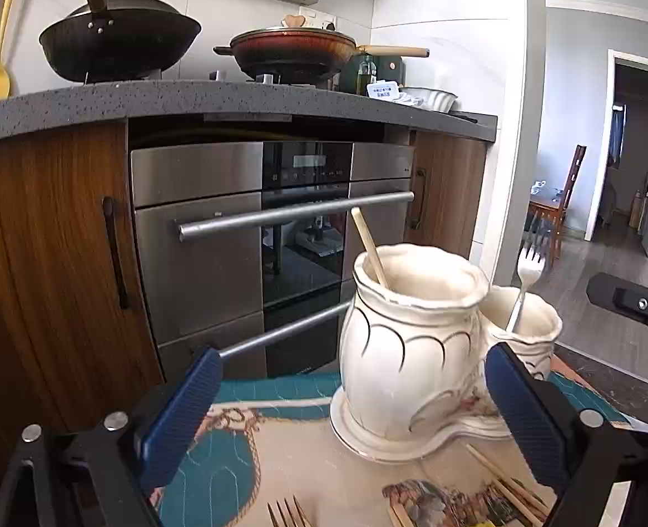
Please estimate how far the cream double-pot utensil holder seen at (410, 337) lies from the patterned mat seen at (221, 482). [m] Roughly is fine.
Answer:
distance from the cream double-pot utensil holder seen at (410, 337) to the patterned mat seen at (221, 482) is roughly 0.17 metres
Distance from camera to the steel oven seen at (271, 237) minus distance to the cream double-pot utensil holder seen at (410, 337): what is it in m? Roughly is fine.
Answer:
The steel oven seen at (271, 237) is more remote from the camera than the cream double-pot utensil holder seen at (410, 337) by 0.38 metres.
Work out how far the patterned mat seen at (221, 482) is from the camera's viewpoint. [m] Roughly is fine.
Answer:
The patterned mat seen at (221, 482) is at a depth of 0.21 metres.
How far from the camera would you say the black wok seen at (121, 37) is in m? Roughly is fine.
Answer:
As far as I can tell, the black wok seen at (121, 37) is 0.42 metres from the camera.
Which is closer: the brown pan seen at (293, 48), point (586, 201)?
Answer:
Comparing the brown pan seen at (293, 48) and point (586, 201), the smaller distance from the camera belongs to the brown pan seen at (293, 48).
